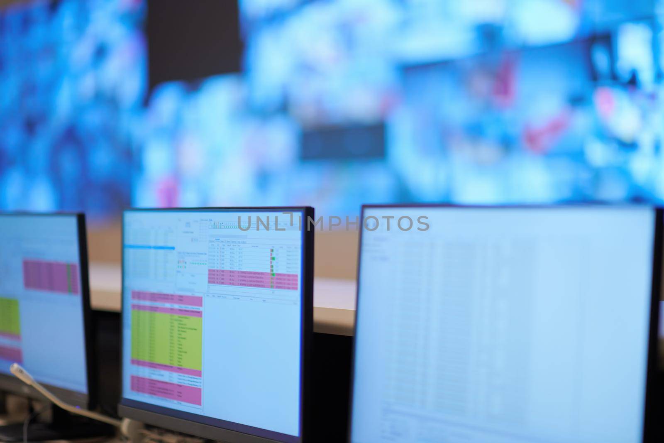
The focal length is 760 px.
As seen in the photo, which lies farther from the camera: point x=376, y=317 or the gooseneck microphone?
The gooseneck microphone is further.
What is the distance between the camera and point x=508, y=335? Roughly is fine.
That's 115 cm.
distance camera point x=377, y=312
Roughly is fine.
It's about 127 cm away.
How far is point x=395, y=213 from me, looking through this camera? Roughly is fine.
Close to 126 cm.
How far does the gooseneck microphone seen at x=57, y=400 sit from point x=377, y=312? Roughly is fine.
Approximately 80 cm.
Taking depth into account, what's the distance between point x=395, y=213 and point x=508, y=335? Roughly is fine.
~27 cm
